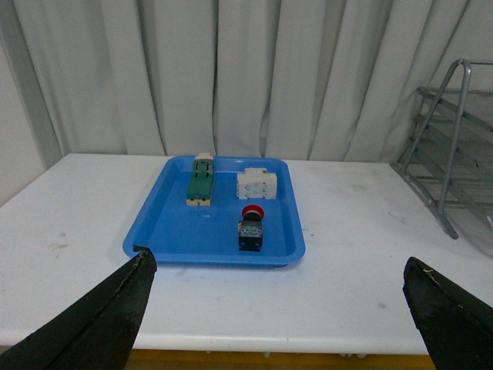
Input: What's the along-axis gap between the gripper tips and the blue tray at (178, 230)? In meters, please. Number only.
Output: 0.335
Input: Would you need to slide right to line up with the blue tray?
Output: No.
